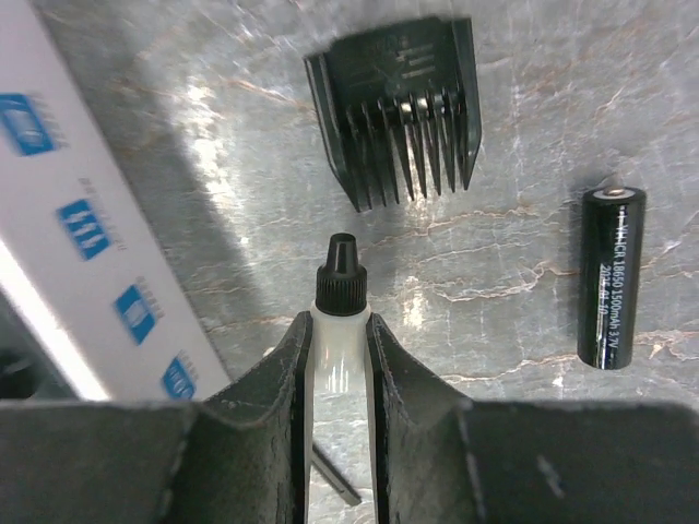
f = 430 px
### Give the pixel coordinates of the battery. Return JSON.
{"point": [612, 277]}

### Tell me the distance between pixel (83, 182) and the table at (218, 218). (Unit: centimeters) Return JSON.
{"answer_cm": 4.3}

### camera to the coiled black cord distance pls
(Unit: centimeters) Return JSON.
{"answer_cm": null}

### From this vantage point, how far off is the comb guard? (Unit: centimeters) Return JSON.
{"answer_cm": 12.7}

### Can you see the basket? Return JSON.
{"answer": false}

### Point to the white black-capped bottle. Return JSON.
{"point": [339, 366]}

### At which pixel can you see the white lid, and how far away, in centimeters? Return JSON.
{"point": null, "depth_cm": null}

